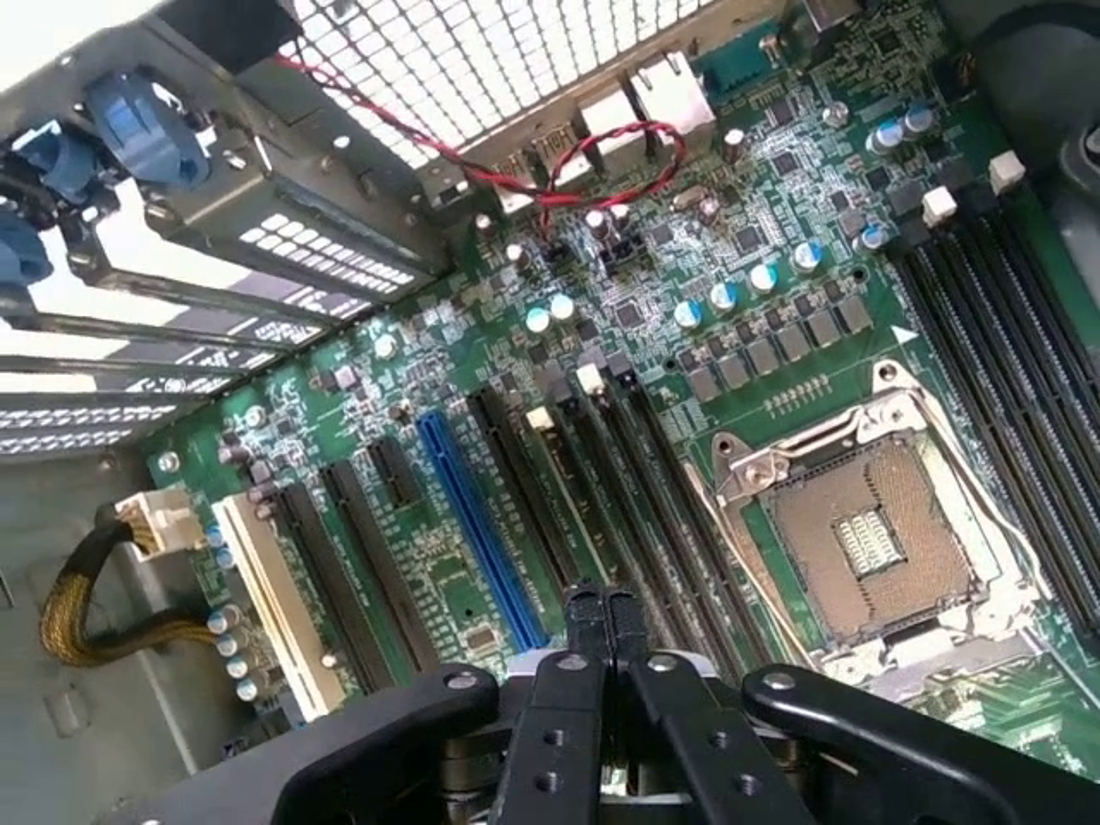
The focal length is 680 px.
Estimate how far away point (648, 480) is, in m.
0.228
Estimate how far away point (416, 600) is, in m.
0.249
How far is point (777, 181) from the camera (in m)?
0.222
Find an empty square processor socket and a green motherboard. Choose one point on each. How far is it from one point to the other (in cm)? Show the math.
Empty square processor socket: pixel (868, 535), depth ≈ 21.9 cm
Green motherboard: pixel (722, 260), depth ≈ 22.5 cm
Offset in the image plane ≈ 10.2 cm
Depth offset = 22.5 - 21.9 = 0.6 cm
Distance = sqrt(offset in the image plane^2 + depth offset^2) = sqrt(10.2^2 + 0.6^2) = 10.2 cm
